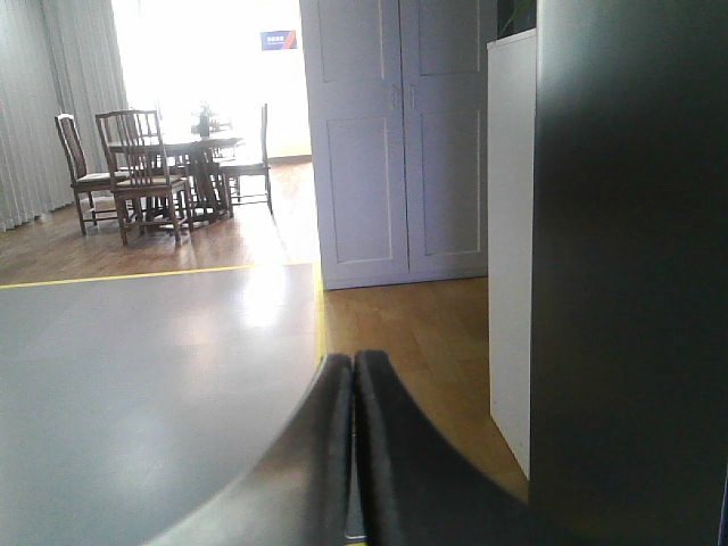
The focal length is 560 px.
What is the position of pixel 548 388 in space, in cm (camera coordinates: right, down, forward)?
(39.0, 26.9, 109.2)

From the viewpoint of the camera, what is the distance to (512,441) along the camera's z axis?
1.528m

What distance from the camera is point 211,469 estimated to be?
5.252ft

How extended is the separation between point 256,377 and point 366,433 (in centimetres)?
204.3

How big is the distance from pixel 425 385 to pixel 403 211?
103.3 centimetres

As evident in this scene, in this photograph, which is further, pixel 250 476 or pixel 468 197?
pixel 468 197

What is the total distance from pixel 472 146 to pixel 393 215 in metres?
0.499

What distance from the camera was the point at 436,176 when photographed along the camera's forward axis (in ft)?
8.767

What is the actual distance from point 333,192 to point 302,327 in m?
0.667

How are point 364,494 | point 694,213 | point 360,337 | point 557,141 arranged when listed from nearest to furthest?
point 364,494
point 694,213
point 557,141
point 360,337

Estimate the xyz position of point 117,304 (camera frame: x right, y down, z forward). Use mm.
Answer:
(-1184, 274, 2873)

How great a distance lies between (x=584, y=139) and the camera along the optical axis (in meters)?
0.831

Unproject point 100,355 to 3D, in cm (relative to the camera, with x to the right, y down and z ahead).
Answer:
(-102.6, 43.3, 232.2)

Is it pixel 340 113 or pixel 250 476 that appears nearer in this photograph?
pixel 250 476

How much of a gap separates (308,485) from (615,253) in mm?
833

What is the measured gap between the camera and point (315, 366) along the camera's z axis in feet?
6.855

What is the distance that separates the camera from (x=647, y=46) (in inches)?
25.83

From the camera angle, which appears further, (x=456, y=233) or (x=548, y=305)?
(x=456, y=233)

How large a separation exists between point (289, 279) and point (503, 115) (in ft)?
6.068

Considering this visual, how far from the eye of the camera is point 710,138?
1.929ft

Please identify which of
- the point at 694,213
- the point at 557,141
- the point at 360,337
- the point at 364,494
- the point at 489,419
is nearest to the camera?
the point at 364,494

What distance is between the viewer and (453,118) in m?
2.597

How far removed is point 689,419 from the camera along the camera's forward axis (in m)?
0.677
